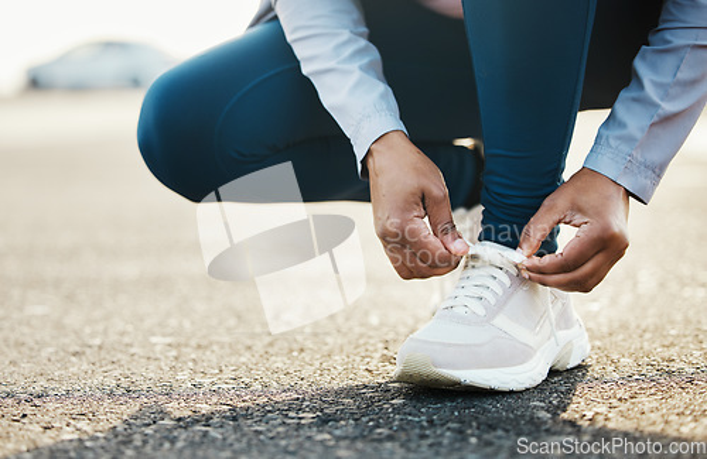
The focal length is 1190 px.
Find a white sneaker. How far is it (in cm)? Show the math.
Position in the image: (494, 329)
Edge pixels: (398, 356), (573, 310)
Size in the image = sqrt((573 - 398)**2 + (356 - 310)**2) = 181 px
Physical size ~ 19.7 cm
Depth = focal length * physical size / size in the image = 1190 * 19.7 / 181 = 129.5 cm
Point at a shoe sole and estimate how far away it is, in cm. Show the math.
Position in the image: (499, 376)
Edge pixels: (396, 380), (588, 353)
Size in the image = sqrt((588 - 396)**2 + (380 - 353)**2) = 194 px
Physical size ~ 20.7 cm
Depth = focal length * physical size / size in the image = 1190 * 20.7 / 194 = 127.0 cm
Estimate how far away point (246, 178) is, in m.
1.531
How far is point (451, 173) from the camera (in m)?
1.627
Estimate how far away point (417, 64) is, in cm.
155.7
